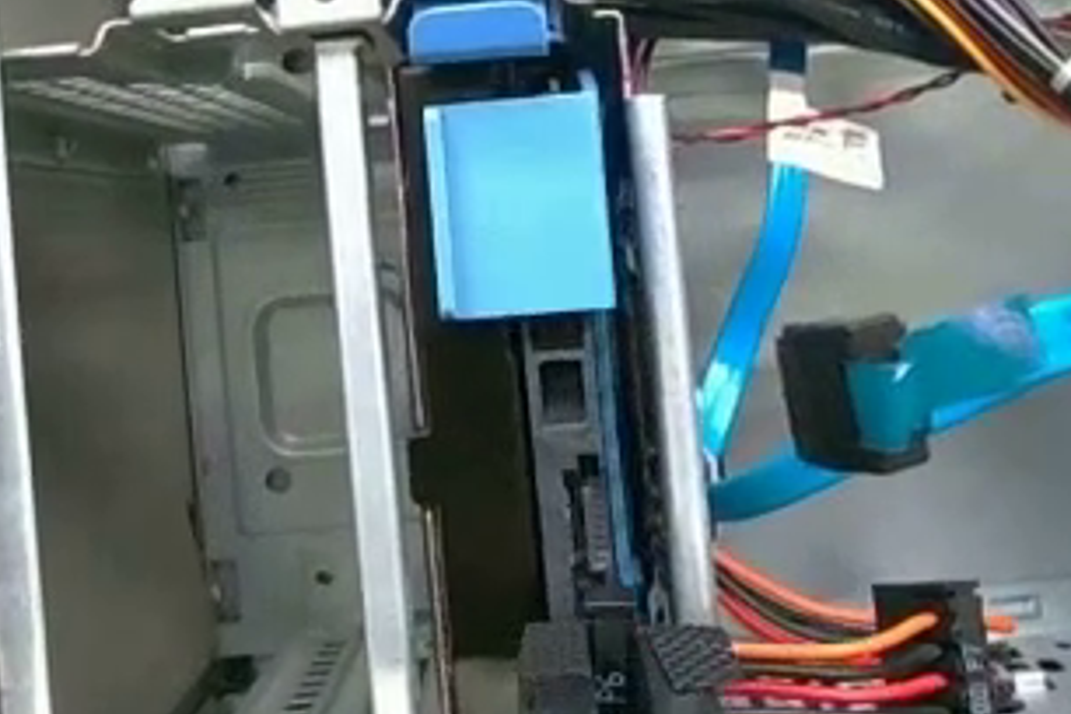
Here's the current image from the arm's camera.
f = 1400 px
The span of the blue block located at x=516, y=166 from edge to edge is 21mm.
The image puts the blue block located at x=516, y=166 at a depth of 167mm.
